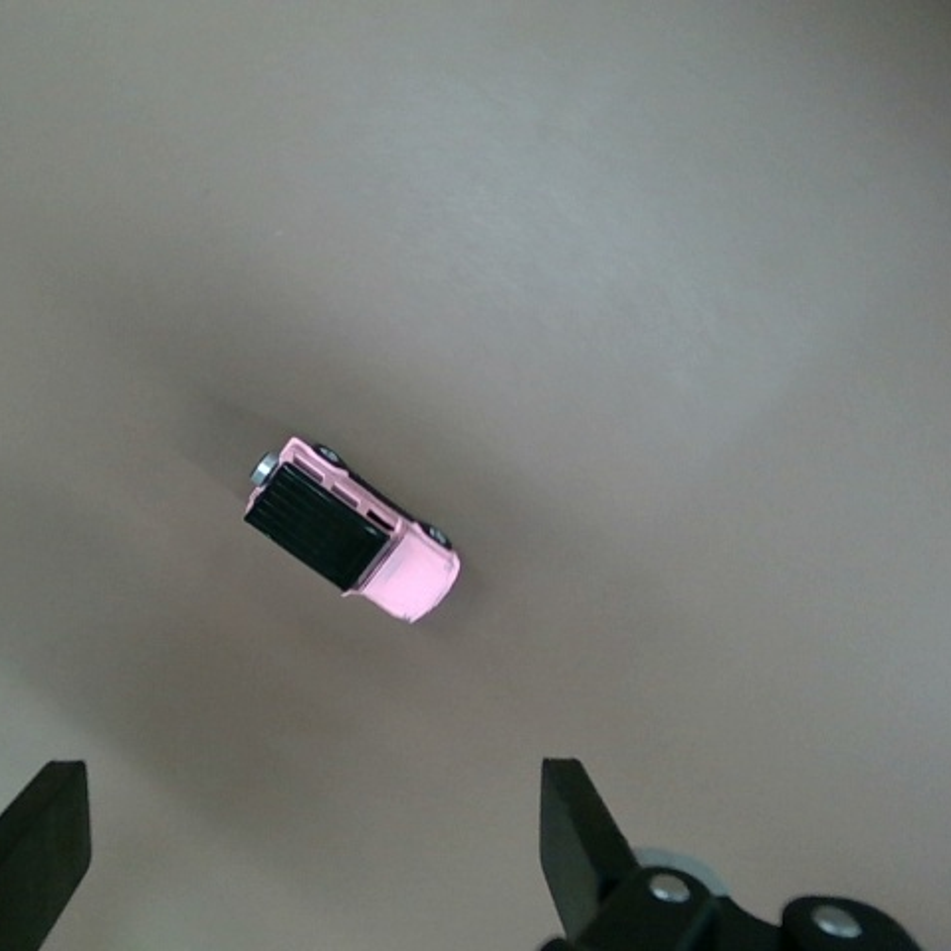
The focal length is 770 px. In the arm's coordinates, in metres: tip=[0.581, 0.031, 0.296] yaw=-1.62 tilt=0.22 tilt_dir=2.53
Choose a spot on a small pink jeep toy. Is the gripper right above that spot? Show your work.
Small pink jeep toy: pixel (312, 506)
Going straight down, the gripper lands at: (405, 453)
Gap right in the picture ~ -0.046 m
Gap up in the picture ~ -0.017 m
Picture right, in the arm's axes = (cos(yaw), sin(yaw)) = (cos(-1.62), sin(-1.62)) = (-0.049, -0.999)
Picture up, in the arm's axes = (-sin(yaw), cos(yaw)) = (0.999, -0.049)
Move = gap right * picture right + gap up * picture up = -0.046 * (-0.049, -0.999) + (-0.017) * (0.999, -0.049) = (-0.015, 0.047) m
Goal = tip + move = (0.581, 0.031) + (-0.015, 0.047) = (0.566, 0.078) m
Length of the move = sqrt((-0.015)**2 + 0.047**2) = 0.049 m
Lined up (within 0.02 m)? 0.049 >= 0.02, so no
